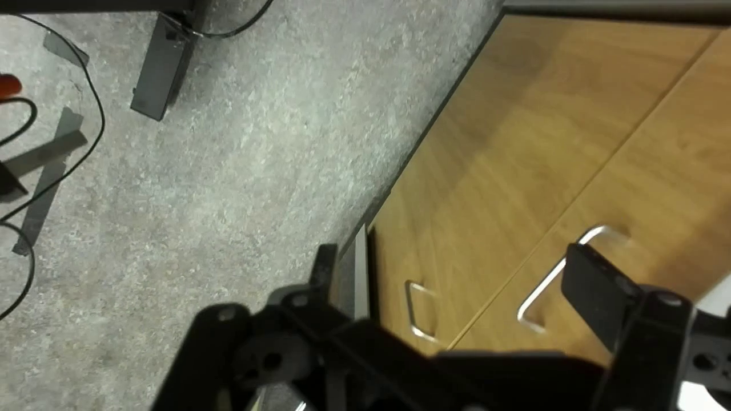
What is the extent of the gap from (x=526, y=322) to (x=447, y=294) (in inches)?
6.31

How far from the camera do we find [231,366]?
92mm

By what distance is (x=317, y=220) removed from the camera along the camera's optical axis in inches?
46.64

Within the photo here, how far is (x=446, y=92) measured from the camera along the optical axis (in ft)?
3.419

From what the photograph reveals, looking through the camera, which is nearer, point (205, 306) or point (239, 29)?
point (239, 29)

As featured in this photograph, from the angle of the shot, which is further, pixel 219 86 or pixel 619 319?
pixel 219 86

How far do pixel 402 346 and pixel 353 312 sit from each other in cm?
72.0

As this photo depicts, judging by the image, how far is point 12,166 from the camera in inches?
15.09

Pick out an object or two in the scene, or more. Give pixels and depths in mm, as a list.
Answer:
- top drawer [667, 194]: 307 mm

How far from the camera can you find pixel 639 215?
320 millimetres

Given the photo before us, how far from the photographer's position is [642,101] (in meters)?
0.377

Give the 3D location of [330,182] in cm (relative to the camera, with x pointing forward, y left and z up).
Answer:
(113.9, 9.9, 6.3)

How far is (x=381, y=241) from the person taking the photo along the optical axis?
2.906ft

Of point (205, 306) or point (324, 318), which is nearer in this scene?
point (324, 318)

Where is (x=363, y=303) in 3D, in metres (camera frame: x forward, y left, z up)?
(0.735, 0.007, -0.173)

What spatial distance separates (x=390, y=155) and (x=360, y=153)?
7.9 cm

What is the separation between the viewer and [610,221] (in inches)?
13.48

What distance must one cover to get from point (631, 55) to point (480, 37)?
617 mm
